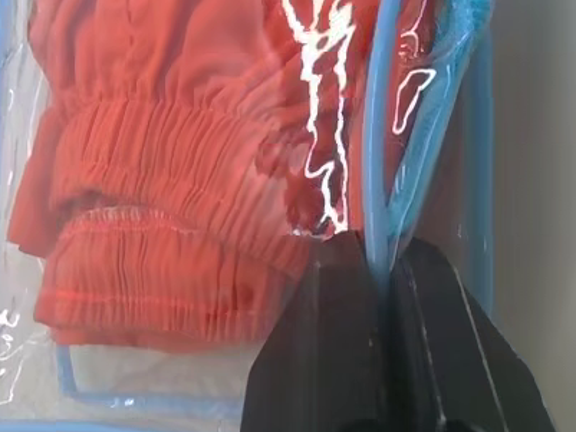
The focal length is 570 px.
### Any idea how far pixel (x=198, y=152) is from pixel (x=137, y=23)? [centimeters]
3.7 centimeters

### checking depth order, pixel (x=137, y=23) or pixel (x=345, y=269) nearer the camera?
pixel (x=345, y=269)

### How much distance separates the camera from pixel (x=142, y=76)? [centimeters]
13.1 centimeters

